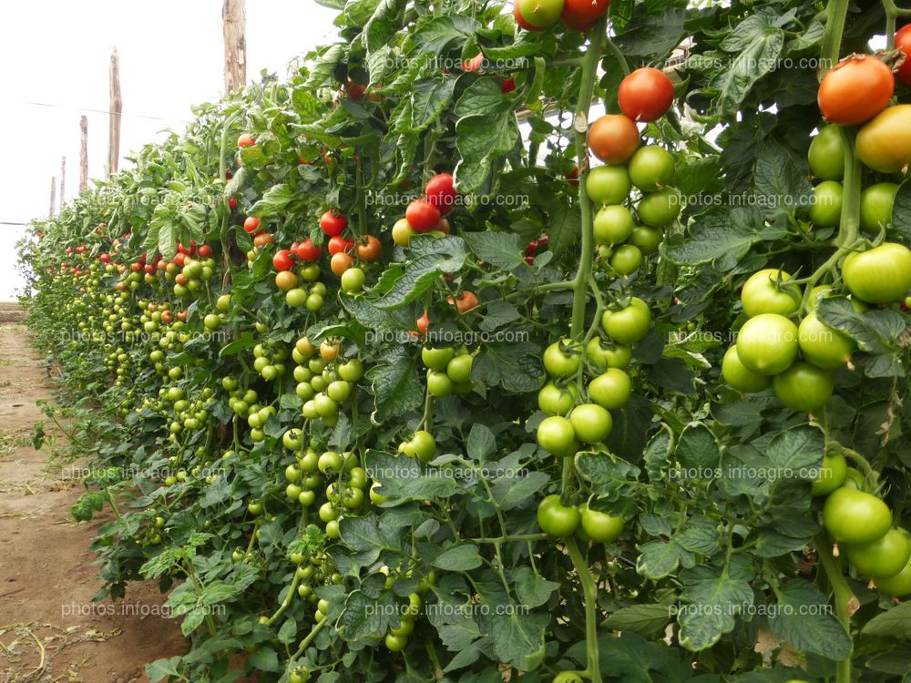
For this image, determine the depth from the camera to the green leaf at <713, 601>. 0.631 m.
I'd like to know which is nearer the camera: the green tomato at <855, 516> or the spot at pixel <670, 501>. The green tomato at <855, 516>.
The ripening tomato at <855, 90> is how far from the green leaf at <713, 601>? 0.463 m.
